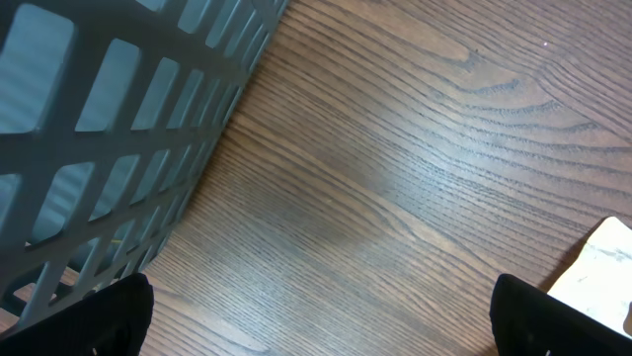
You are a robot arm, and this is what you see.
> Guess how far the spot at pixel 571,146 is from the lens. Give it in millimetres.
230 millimetres
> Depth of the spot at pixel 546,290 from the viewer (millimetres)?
244 millimetres
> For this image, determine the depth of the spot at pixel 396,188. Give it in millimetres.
245 millimetres
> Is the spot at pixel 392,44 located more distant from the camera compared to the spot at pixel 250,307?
No
